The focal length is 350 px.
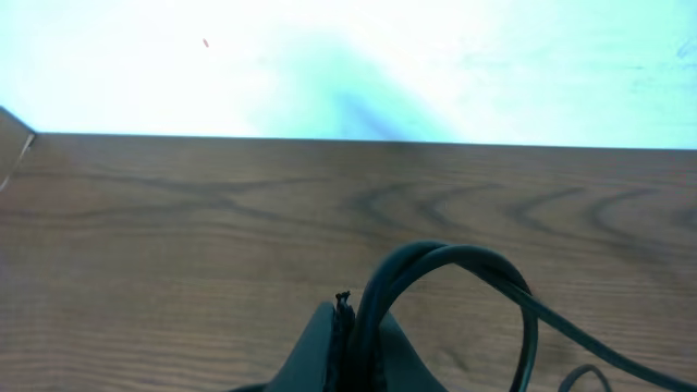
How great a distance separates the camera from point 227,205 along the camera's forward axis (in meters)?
0.47

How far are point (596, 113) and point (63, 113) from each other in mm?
721

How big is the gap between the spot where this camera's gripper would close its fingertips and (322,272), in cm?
33.6

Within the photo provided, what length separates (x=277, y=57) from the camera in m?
0.39

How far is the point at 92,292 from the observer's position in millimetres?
426

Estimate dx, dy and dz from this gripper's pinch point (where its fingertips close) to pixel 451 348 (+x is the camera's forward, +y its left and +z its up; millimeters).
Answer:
(284, -109, -131)

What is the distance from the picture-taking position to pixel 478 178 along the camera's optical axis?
18.66 inches

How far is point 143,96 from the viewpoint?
1.517 feet

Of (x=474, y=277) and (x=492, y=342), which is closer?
(x=492, y=342)

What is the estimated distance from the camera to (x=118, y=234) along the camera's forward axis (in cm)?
46.0

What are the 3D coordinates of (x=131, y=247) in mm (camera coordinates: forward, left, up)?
(451, 283, -66)

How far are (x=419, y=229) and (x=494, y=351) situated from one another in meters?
0.16

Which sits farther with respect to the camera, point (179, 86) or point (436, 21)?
point (179, 86)

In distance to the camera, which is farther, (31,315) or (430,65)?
(31,315)

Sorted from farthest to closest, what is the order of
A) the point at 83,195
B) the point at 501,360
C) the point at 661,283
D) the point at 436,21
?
1. the point at 83,195
2. the point at 661,283
3. the point at 501,360
4. the point at 436,21

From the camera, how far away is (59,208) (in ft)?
1.58

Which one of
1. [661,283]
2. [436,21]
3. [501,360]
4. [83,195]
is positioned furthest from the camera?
[83,195]

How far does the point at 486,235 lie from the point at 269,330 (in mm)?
281

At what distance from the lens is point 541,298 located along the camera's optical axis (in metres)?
0.40

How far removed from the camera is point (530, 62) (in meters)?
0.37

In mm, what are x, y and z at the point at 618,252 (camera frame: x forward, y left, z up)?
(419, -320, -67)

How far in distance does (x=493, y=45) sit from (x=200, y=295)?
425 mm

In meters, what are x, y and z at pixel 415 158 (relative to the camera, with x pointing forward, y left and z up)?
(0.494, -0.089, 0.053)

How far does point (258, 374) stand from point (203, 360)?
0.06 m

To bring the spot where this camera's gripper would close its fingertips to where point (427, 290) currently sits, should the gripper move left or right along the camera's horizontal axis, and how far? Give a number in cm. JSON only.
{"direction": "right", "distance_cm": 8.9}

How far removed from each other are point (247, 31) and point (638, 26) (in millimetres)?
376

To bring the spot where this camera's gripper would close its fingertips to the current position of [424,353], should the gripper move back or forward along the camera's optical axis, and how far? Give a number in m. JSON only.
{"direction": "forward", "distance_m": 0.283}
